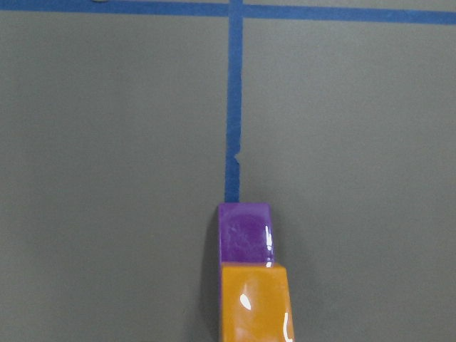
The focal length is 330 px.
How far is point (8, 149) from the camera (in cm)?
21.5
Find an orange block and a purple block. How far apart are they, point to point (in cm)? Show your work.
Orange block: at (255, 308), depth ≈ 15.0 cm
Purple block: at (244, 222), depth ≈ 18.9 cm
Difference in the image plane ≈ 3.3 cm
Depth difference = 18.9 − 15.0 = 3.9 cm
Straight-line distance = √(difference in the image plane² + depth difference²) = √(3.3² + 3.9²) = 5.1 cm
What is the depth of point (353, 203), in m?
0.219
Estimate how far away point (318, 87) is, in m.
0.227
